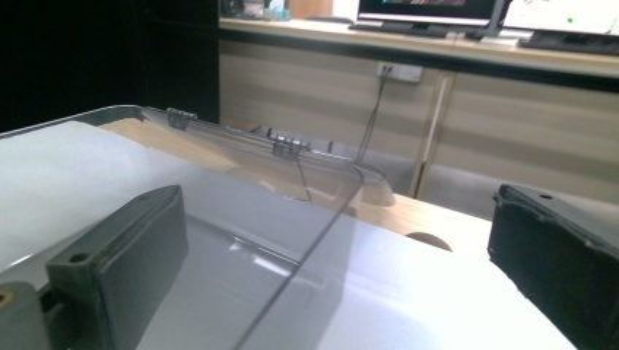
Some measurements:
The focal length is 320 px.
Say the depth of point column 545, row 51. Around 1126 mm.
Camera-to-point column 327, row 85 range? Around 1424 mm.
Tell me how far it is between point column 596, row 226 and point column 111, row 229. Around 103 mm.
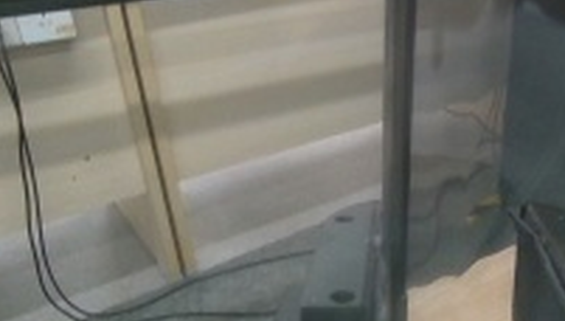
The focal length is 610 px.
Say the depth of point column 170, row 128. Around 1348 mm.
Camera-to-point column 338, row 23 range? Around 1421 mm.
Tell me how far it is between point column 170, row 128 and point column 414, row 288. Around 1281 mm.
